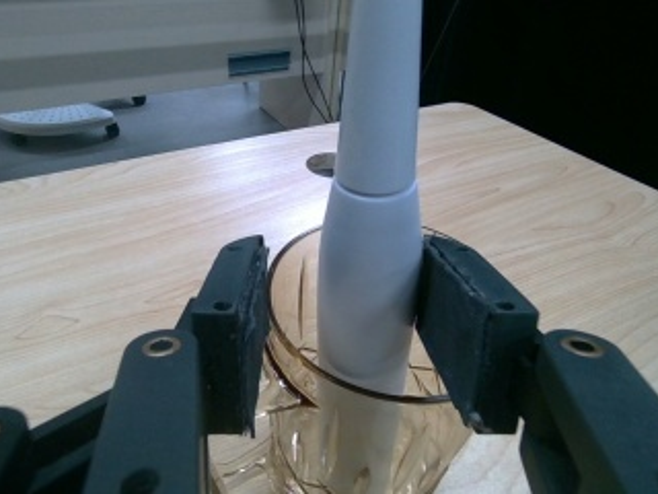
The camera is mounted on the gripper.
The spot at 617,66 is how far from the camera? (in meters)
The spot at 617,66 sits about 1.063 m away.

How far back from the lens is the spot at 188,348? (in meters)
I'd say 0.067 m.

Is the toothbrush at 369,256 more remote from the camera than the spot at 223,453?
Nope

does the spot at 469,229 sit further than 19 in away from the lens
Nope

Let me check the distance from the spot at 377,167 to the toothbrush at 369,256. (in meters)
Around 0.018 m.

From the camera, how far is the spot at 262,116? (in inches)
About 74.5 in from the camera.

